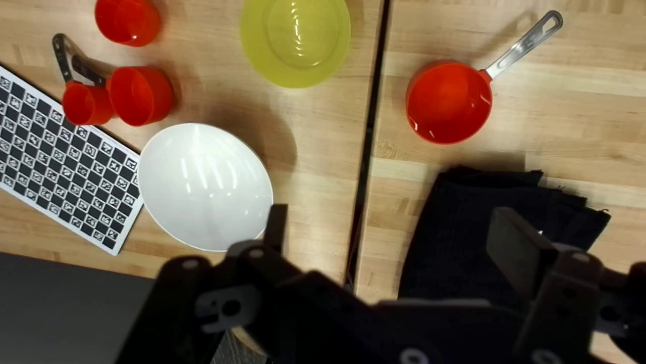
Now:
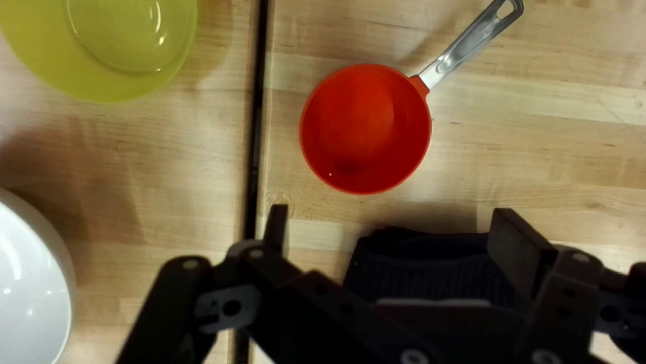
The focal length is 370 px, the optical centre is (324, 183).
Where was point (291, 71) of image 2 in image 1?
[399, 63]
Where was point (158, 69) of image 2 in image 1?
[315, 63]
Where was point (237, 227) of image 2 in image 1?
[357, 164]
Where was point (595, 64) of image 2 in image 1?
[624, 54]
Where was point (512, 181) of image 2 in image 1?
[552, 138]
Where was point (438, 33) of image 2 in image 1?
[504, 35]
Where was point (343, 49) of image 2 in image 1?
[435, 48]
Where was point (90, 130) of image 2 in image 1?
[273, 101]
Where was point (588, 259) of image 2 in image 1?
on the gripper
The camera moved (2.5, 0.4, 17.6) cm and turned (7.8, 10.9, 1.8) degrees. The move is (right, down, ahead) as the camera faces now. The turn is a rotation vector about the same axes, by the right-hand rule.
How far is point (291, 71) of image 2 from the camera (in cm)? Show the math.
Same point in image 1: (399, 63)
Lens distortion: small
Corrected for the turn = (399, 63) rotated by (-7.8, -10.9, -1.8) degrees = (323, 117)
Parallax in y = 117 - 71 = 46 px
Pixels from centre = 117 - 183 = -66 px
Depth = (focal length * move down - pixels from centre * move ahead) / parallax = (370 * 0.4 - (-66) * 17.6) / 46 = (148 - (-1161.6)) / 46 = 1309.6 / 46 = 28.5 cm
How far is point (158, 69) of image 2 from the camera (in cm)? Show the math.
Same point in image 1: (315, 63)
Lens distortion: small
Corrected for the turn = (315, 63) rotated by (-7.8, -10.9, -1.8) degrees = (242, 116)
Parallax in x = 242 - 158 = 84 px
Pixels from centre = 242 - 324 = -82 px
Depth = (focal length * move right - pixels from centre * move ahead) / parallax = (370 * 2.5 - (-82) * 17.6) / 84 = (925 - (-1443.2)) / 84 = 2368.2 / 84 = 28.2 cm
